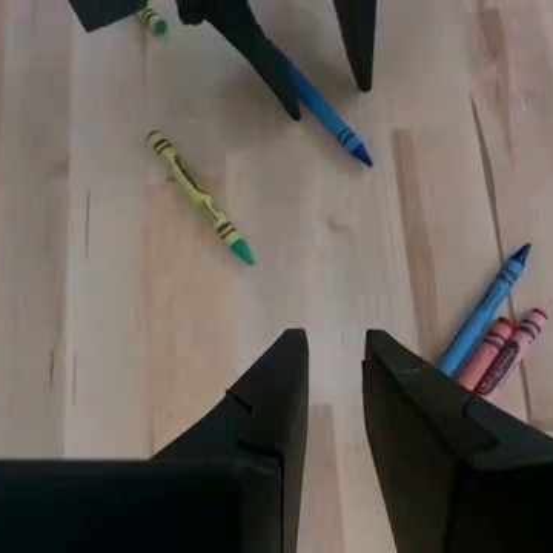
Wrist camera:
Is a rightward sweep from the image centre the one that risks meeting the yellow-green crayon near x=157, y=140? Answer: no
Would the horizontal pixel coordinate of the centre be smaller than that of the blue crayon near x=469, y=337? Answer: yes
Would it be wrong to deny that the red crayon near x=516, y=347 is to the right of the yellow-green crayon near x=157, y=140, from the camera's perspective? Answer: yes
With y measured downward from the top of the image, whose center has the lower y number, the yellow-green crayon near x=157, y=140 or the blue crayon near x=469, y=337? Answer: the yellow-green crayon
